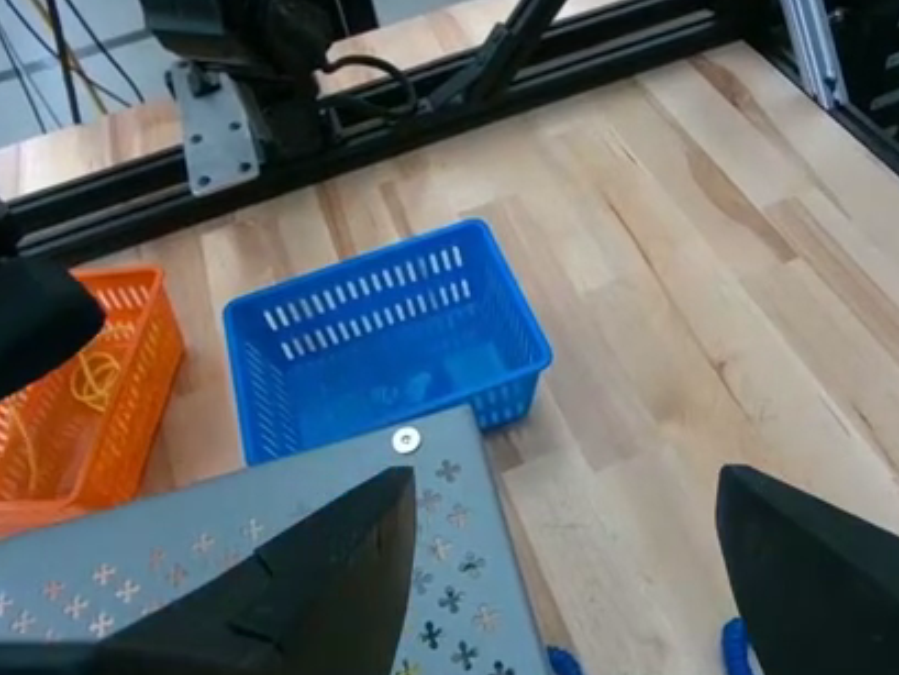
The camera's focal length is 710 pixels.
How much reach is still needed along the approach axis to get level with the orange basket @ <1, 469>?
26.3 cm.
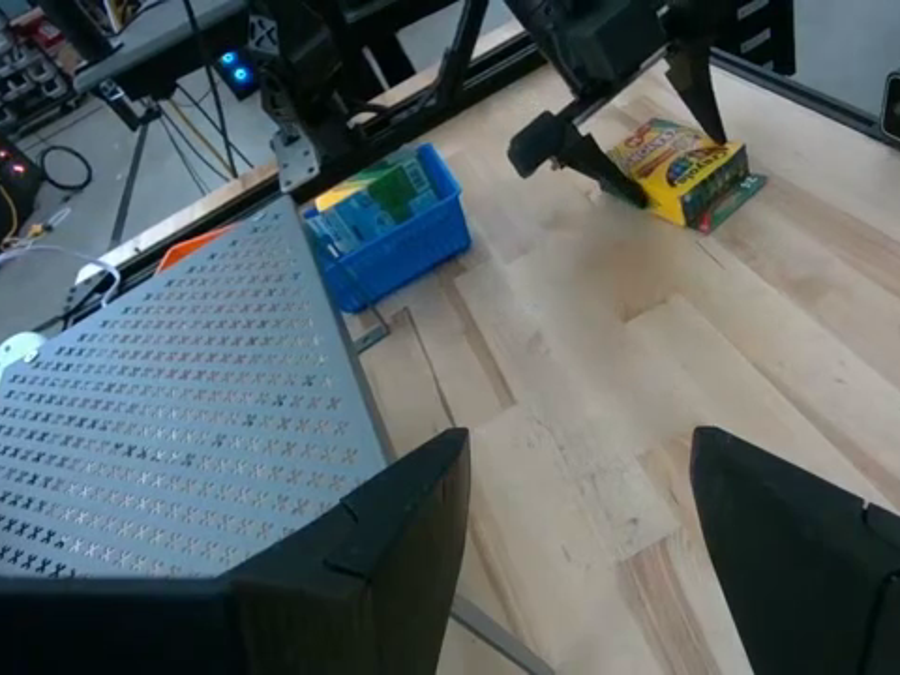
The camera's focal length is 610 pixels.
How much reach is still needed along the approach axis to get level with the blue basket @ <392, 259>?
39.4 cm.
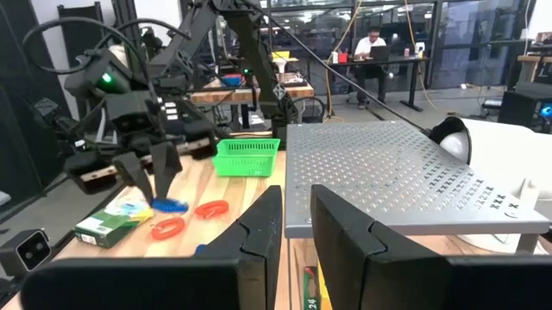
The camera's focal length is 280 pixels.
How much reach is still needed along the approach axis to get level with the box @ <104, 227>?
26.9 cm.
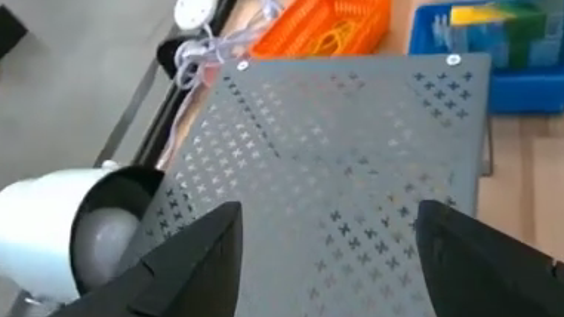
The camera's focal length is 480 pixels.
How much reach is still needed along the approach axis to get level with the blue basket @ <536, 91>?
29.7 cm.
